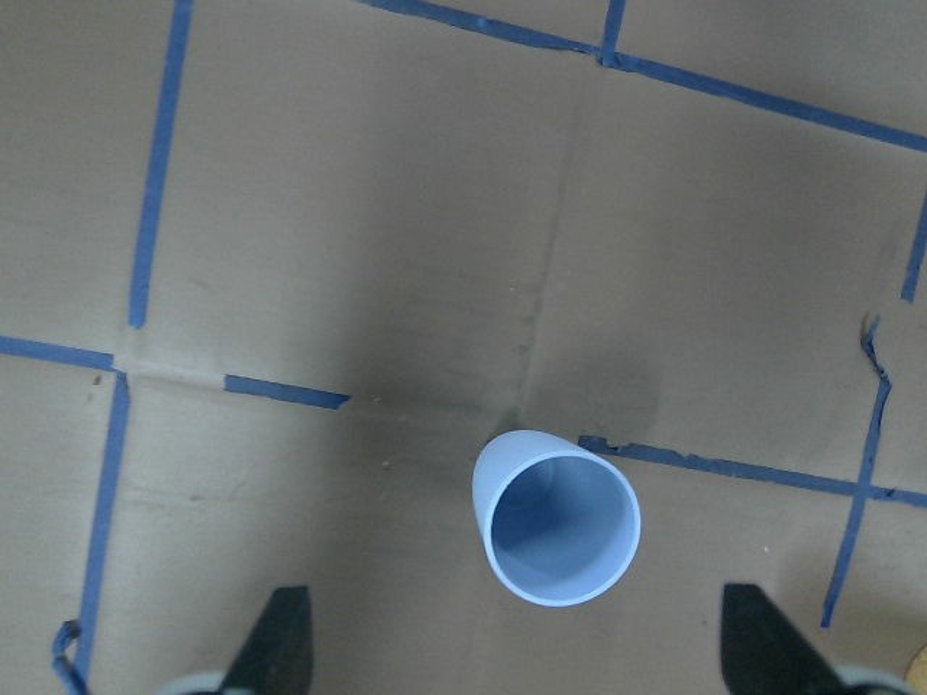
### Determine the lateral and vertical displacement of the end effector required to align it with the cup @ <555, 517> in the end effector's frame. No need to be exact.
Go 2in right and 3in down.

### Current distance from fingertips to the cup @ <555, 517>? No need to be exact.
I'd put it at 10in.

